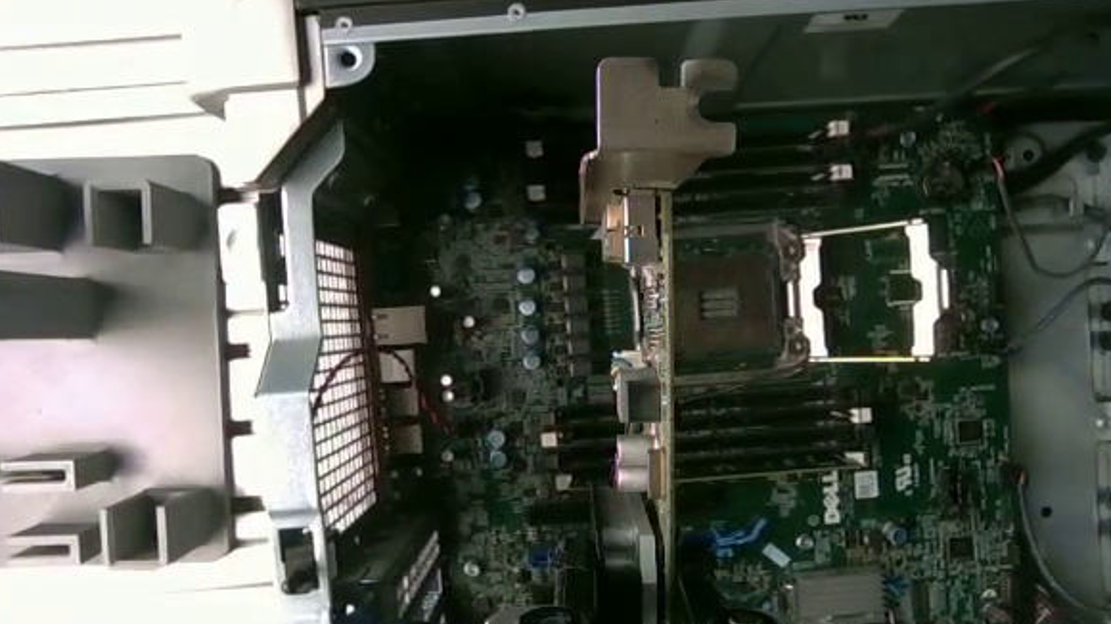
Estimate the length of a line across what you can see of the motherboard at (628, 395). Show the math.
Physical span ~ 30.4 cm
Endpoints: (384, 404), (1005, 382)
Span in the image = sqrt((1005 - 384)**2 + (404 - 382)**2) = 621 px
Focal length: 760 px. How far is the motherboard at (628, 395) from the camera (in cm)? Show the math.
Distance from the camera = focal length * physical span / span in the image = 760 * 30.4 / 621 = 37.2 cm
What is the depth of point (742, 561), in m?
0.374
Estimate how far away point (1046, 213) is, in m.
0.386
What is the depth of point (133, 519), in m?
0.355
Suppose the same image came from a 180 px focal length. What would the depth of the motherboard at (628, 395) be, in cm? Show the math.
Distance from the camera = focal length * physical span / span in the image = 180 * 30.4 / 621 = 8.8 cm
